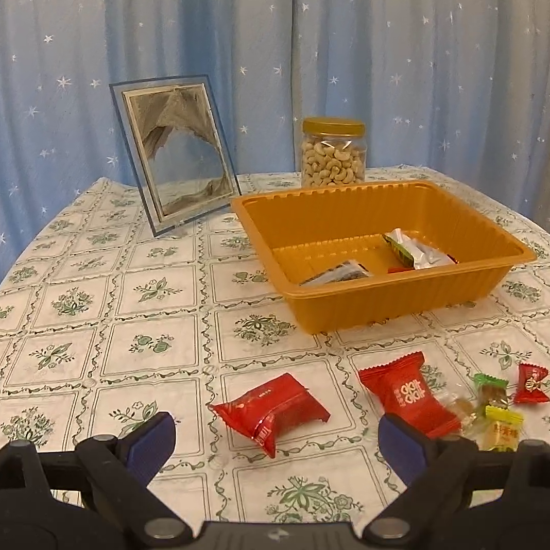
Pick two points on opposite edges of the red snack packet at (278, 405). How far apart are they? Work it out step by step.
True size ~ 5.1 cm
Endpoints: (238, 433), (305, 387)
Apparent size = sqrt((305 - 238)**2 + (433 - 387)**2) = 81 px
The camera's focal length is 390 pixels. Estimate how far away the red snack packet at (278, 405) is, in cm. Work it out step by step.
Distance from the camera = focal length * true size / apparent size = 390 * 5.1 / 81 = 24.6 cm
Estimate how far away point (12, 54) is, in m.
0.508
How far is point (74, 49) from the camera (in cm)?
55.0
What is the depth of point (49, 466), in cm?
8.2
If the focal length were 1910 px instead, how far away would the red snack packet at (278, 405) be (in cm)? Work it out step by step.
Distance from the camera = focal length * true size / apparent size = 1910 * 5.1 / 81 = 120.3 cm
